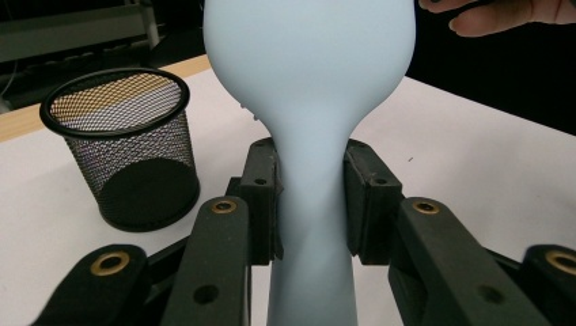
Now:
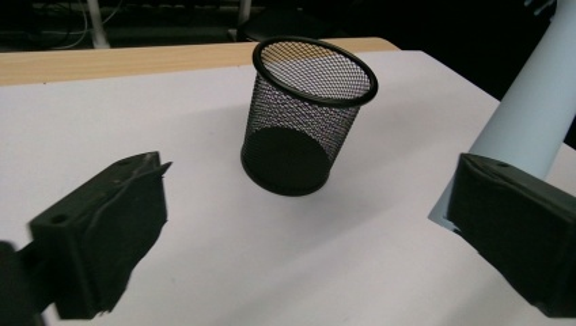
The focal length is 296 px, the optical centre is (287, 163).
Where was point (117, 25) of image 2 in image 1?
[21, 90]
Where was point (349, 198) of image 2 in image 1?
hidden
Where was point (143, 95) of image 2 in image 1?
out of view
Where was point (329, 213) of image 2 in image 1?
hidden
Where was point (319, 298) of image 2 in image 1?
out of view
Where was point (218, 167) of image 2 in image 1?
[73, 224]
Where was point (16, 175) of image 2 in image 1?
out of view
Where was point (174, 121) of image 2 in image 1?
[22, 189]
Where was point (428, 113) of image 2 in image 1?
hidden
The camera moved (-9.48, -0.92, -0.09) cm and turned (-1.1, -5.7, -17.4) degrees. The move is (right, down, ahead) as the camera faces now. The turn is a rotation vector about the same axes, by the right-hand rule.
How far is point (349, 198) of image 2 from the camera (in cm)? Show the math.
Same point in image 1: hidden, so can't triangulate
Depth by eye ~ 26.2 cm
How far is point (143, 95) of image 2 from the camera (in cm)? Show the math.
Same point in image 1: out of view, so can't triangulate
Depth by eye ~ 29.4 cm
